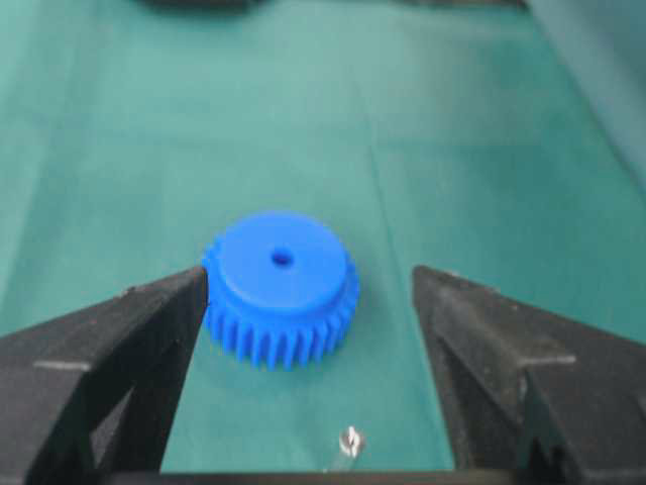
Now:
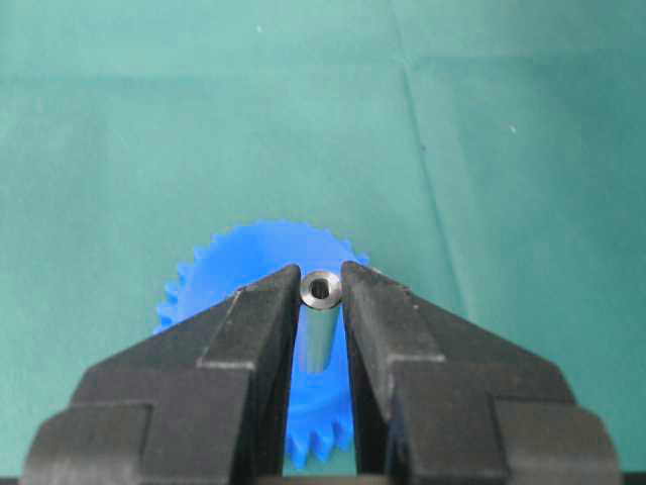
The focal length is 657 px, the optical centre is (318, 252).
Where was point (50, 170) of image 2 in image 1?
[163, 206]
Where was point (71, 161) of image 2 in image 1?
[176, 203]
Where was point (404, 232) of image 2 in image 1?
[390, 262]
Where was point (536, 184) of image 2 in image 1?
[478, 243]
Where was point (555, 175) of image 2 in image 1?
[491, 240]
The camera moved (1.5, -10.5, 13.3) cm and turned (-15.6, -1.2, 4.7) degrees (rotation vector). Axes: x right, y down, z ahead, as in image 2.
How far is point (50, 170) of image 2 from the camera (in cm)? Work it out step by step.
In image 1: (163, 206)
Lens distortion: small
Without the rotation = (163, 206) rotated by (15.6, 1.2, -4.7) degrees = (158, 32)
Disparity in y = 32 - 170 = -138 px
Pixels from centre = 32 - 252 = -220 px
Depth = (focal length · move down - pixels from centre · move ahead) / disparity = (657 · (-10.5) - (-220) · 13.3) / (-138) = (-6898.5 - (-2926)) / (-138) = -3972.5 / (-138) = 28.8 cm
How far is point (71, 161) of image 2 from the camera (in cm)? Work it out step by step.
In image 1: (176, 203)
Lens distortion: small
Without the rotation = (176, 203) rotated by (15.6, 1.2, -4.7) degrees = (171, 28)
Disparity in y = 28 - 161 = -133 px
Pixels from centre = 28 - 252 = -224 px
Depth = (focal length · move down - pixels from centre · move ahead) / disparity = (657 · (-10.5) - (-224) · 13.3) / (-133) = (-6898.5 - (-2979.2)) / (-133) = -3919.3 / (-133) = 29.5 cm
